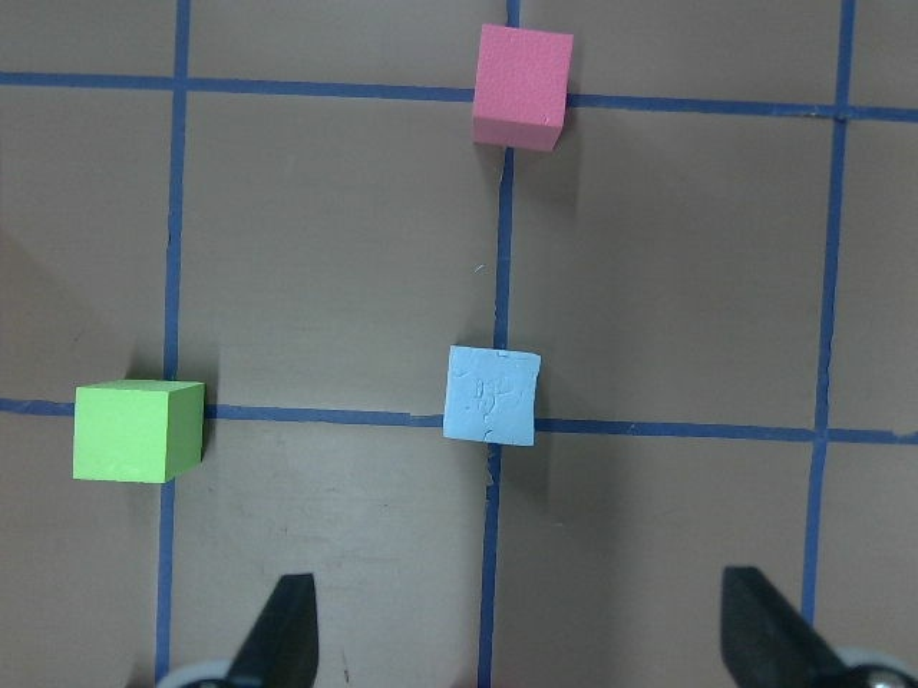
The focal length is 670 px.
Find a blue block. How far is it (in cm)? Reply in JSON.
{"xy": [489, 380], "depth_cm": 42.8}
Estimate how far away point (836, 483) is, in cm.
49.0
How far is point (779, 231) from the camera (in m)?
0.48
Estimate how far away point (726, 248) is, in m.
0.48
